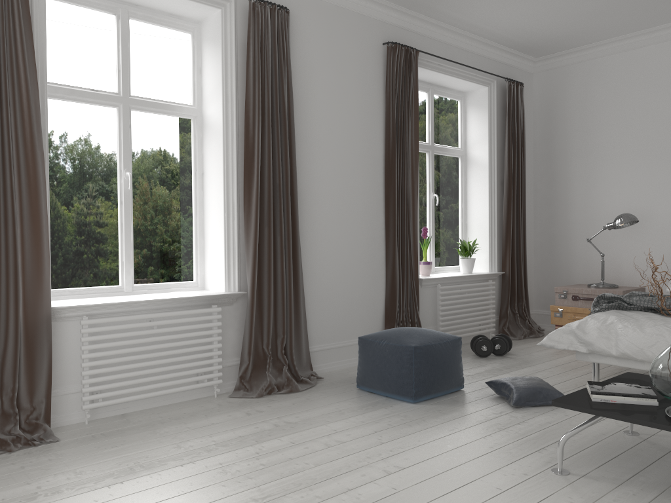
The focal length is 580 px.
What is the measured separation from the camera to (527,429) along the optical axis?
3.11 m

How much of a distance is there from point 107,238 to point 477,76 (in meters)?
3.96

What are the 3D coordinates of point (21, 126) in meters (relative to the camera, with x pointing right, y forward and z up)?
(-1.64, 3.03, 0.65)

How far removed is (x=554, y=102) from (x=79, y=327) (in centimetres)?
535

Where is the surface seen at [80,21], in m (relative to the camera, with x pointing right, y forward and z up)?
(-1.61, 3.67, 1.45)

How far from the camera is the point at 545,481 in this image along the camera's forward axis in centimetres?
245

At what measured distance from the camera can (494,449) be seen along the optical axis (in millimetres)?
2824

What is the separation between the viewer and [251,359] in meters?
3.97

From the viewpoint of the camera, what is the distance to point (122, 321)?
11.1 feet

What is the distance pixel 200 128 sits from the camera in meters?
4.18

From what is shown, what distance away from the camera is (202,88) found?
417 centimetres

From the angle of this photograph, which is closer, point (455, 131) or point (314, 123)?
point (314, 123)

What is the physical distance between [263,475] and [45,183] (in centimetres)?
191

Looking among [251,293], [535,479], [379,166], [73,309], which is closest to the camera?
[535,479]

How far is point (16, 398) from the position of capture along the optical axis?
2.98 metres

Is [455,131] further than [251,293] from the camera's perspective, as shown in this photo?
Yes

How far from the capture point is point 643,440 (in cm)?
293

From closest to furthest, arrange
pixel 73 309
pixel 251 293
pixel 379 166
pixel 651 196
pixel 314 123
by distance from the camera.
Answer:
pixel 73 309 < pixel 251 293 < pixel 314 123 < pixel 379 166 < pixel 651 196

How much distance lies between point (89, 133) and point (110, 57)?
0.53 metres

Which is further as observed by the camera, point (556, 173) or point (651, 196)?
point (556, 173)

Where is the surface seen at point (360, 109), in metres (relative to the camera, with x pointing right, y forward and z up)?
(0.20, 4.79, 1.17)

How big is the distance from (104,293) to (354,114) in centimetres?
238

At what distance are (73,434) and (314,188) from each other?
2353 mm
